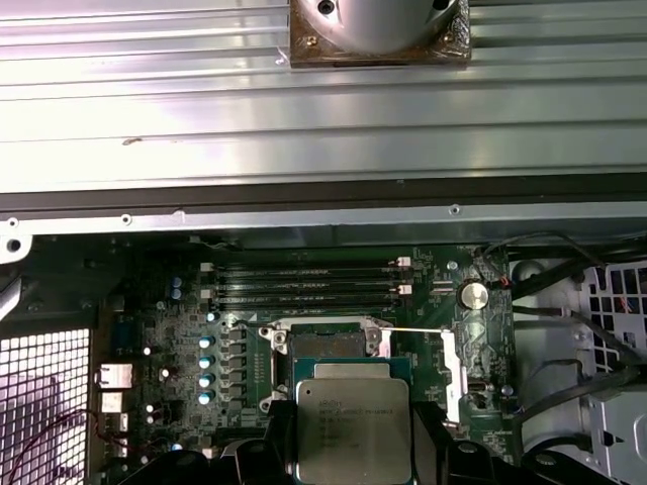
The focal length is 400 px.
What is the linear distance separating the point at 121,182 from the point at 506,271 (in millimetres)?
330

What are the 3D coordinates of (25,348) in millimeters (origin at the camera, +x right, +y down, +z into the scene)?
(-165, 56, 219)

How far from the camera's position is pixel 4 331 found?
8.08 inches

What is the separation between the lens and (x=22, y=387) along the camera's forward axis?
0.712ft

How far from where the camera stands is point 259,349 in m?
0.307

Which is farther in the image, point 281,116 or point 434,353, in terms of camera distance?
point 281,116

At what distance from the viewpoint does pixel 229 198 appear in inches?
6.60

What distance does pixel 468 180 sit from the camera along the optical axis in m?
0.165

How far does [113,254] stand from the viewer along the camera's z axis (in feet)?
0.844

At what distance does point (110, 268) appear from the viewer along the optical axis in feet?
0.842

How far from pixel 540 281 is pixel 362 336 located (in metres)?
0.148

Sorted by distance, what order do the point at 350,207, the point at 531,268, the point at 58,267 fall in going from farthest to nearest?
the point at 531,268 > the point at 58,267 > the point at 350,207

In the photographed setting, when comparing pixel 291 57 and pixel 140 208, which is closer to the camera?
pixel 140 208

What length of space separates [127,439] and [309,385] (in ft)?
0.720

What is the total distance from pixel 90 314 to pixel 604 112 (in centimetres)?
44.0

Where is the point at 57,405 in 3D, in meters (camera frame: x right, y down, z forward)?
(-0.165, 0.097, 0.244)

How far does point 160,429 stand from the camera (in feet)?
0.982
